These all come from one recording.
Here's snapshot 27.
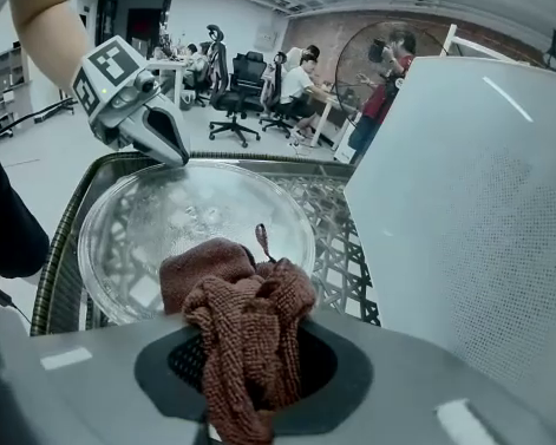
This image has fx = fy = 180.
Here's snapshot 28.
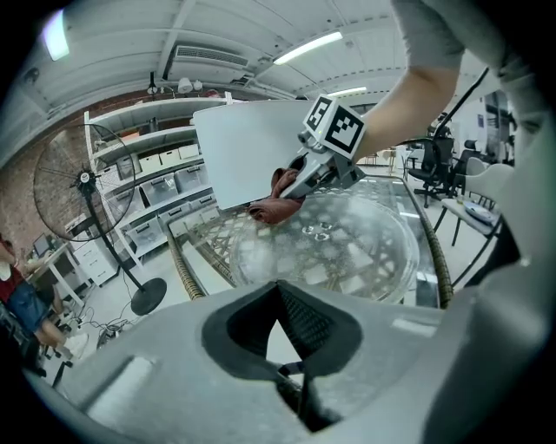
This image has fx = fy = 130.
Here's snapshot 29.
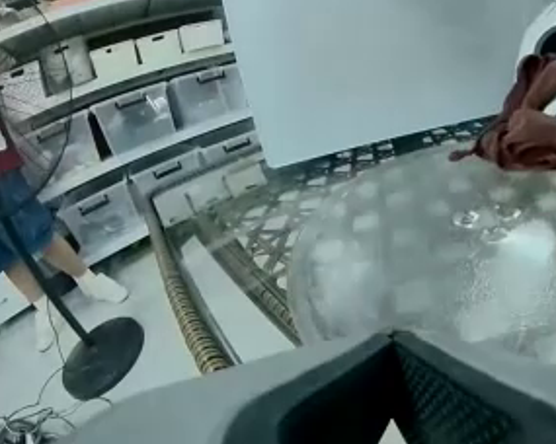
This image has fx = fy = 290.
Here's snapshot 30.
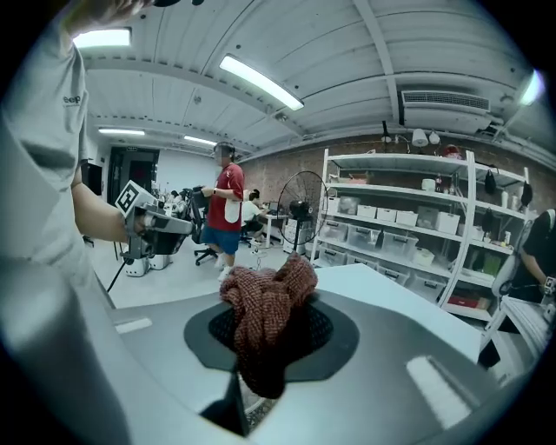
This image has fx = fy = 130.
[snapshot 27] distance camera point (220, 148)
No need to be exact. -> 6 feet, roughly.
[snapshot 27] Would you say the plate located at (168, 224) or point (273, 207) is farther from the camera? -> Point (273, 207) is the more distant one.
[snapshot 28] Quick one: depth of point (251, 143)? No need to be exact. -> The camera is 1 foot from point (251, 143).
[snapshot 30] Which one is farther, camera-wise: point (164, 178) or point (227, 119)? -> That would be point (164, 178).
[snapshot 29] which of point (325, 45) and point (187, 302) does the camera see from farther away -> point (325, 45)
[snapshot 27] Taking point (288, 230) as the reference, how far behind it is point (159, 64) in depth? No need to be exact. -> 3 feet, approximately.
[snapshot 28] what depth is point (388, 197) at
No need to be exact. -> The depth is 1 foot.
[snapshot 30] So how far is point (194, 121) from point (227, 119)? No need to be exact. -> Straight line: 3 feet.
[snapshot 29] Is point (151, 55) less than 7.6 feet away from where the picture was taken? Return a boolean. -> True
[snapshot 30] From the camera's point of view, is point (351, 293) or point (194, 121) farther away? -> That's point (194, 121).
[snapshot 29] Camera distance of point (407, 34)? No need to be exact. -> 1 foot from the camera.
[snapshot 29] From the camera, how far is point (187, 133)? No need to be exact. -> Point (187, 133) sits about 6 feet away.
